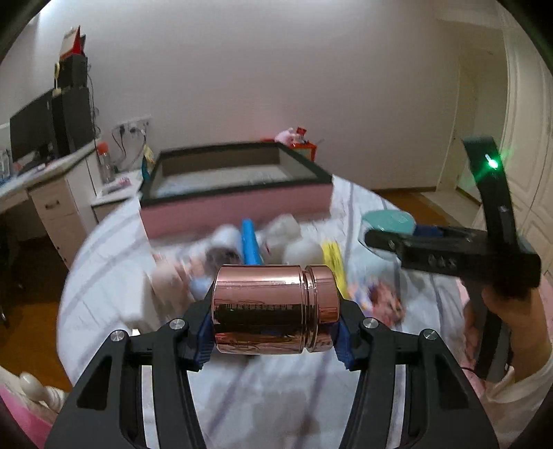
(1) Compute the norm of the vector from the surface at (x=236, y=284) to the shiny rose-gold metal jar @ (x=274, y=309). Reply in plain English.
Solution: 1.8 cm or so.
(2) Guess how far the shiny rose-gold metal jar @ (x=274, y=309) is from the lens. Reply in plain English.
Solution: The shiny rose-gold metal jar @ (x=274, y=309) sits about 8.0 cm away.
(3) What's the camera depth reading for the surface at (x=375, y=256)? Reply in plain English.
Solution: 24.6 cm, roughly.
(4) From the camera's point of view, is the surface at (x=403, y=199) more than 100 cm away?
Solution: yes
